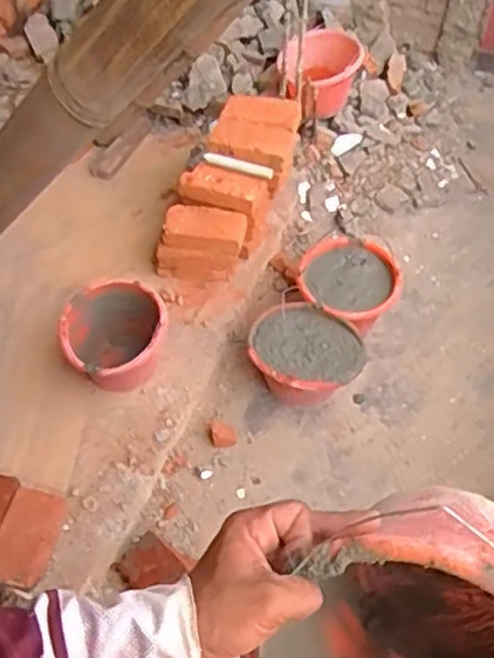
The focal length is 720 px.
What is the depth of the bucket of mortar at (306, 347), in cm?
165.6
